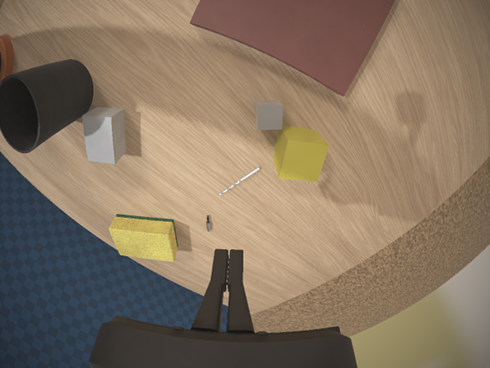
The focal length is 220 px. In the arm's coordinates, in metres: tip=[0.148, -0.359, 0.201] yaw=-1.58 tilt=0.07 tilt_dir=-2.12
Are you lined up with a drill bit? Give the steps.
Drill bit: pixel (241, 180)
Spot straight below the gripper: (231, 141)
Error right in the picture ~ 0.014 m
Error up in the picture ~ -0.057 m
Picture right, in the arm's axes = (cos(yaw), sin(yaw)) = (cos(-1.58), sin(-1.58)) = (-0.009, -1.000)
Picture up, in the arm's axes = (-sin(yaw), cos(yaw)) = (1.000, -0.009)
Move = error right * picture right + error up * picture up = 0.014 * (-0.009, -1.000) + (-0.057) * (1.000, -0.009) = (-0.057, -0.013) m
New position = tip + move = (0.148, -0.359) + (-0.057, -0.013) = (0.091, -0.372) m
Distance to move = sqrt((-0.057)**2 + (-0.013)**2) = 0.058 m
Lined up (within 0.02 m)? 0.058 >= 0.02, so no
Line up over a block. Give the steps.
Block: pixel (269, 115)
Spot straight below the gripper: (231, 141)
Error right in the picture ~ 0.043 m
Error up in the picture ~ 0.042 m
Picture right, in the arm's axes = (cos(yaw), sin(yaw)) = (cos(-1.58), sin(-1.58)) = (-0.009, -1.000)
Picture up, in the arm's axes = (-sin(yaw), cos(yaw)) = (1.000, -0.009)
Move = error right * picture right + error up * picture up = 0.043 * (-0.009, -1.000) + 0.042 * (1.000, -0.009) = (0.042, -0.043) m
New position = tip + move = (0.148, -0.359) + (0.042, -0.043) = (0.190, -0.402) m
Distance to move = sqrt(0.042**2 + (-0.043)**2) = 0.060 m
Already lined up (within 0.02 m)? 0.060 >= 0.02, so no
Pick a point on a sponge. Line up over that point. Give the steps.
Sponge: pixel (145, 237)
Spot straight below the gripper: (231, 141)
Error right in the picture ~ -0.141 m
Error up in the picture ~ -0.137 m
Picture right, in the arm's axes = (cos(yaw), sin(yaw)) = (cos(-1.58), sin(-1.58)) = (-0.009, -1.000)
Picture up, in the arm's axes = (-sin(yaw), cos(yaw)) = (1.000, -0.009)
Move = error right * picture right + error up * picture up = -0.141 * (-0.009, -1.000) + (-0.137) * (1.000, -0.009) = (-0.136, 0.142) m
New position = tip + move = (0.148, -0.359) + (-0.136, 0.142) = (0.012, -0.217) m
Distance to move = sqrt((-0.136)**2 + 0.142**2) = 0.197 m
Already lined up (within 0.02 m)? 0.197 >= 0.02, so no
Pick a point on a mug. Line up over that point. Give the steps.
Mug: pixel (52, 98)
Spot straight below the gripper: (231, 141)
Error right in the picture ~ -0.179 m
Error up in the picture ~ 0.097 m
Picture right, in the arm's axes = (cos(yaw), sin(yaw)) = (cos(-1.58), sin(-1.58)) = (-0.009, -1.000)
Picture up, in the arm's axes = (-sin(yaw), cos(yaw)) = (1.000, -0.009)
Move = error right * picture right + error up * picture up = -0.179 * (-0.009, -1.000) + 0.097 * (1.000, -0.009) = (0.099, 0.178) m
New position = tip + move = (0.148, -0.359) + (0.099, 0.178) = (0.247, -0.181) m
Distance to move = sqrt(0.099**2 + 0.178**2) = 0.204 m
Already lined up (within 0.02 m)? 0.204 >= 0.02, so no
